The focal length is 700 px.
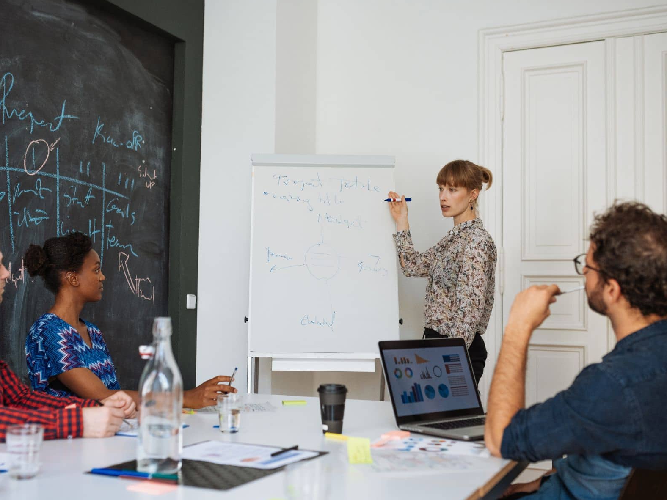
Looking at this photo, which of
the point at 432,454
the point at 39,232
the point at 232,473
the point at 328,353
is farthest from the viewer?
the point at 328,353

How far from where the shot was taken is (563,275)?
150 inches

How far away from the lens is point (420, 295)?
411 cm

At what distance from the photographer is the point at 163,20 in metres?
3.71

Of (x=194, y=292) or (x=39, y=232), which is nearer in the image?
(x=39, y=232)

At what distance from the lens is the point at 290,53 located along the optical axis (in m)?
4.12

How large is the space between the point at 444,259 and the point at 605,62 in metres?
1.48

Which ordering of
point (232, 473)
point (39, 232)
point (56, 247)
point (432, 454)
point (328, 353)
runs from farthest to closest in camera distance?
point (328, 353)
point (39, 232)
point (56, 247)
point (432, 454)
point (232, 473)

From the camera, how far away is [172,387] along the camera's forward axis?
1288 millimetres

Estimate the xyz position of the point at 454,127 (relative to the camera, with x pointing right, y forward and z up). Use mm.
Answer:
(696, 4077, 704)

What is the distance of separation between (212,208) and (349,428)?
2.42m

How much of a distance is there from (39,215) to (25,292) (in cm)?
34

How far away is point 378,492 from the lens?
116 cm

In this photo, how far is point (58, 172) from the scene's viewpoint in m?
3.03

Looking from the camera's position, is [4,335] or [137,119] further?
[137,119]

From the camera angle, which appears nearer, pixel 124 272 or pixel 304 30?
pixel 124 272

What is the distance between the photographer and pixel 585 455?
140 centimetres

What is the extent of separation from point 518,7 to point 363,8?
36.5 inches

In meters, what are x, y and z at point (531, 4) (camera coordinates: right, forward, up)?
(1.10, 3.97, 1.37)

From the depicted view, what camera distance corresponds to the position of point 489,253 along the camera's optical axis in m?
3.22

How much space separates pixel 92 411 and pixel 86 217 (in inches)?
72.1

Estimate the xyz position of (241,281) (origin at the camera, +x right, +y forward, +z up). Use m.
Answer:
(-0.52, 3.94, -0.18)

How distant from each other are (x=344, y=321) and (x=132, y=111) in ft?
5.01
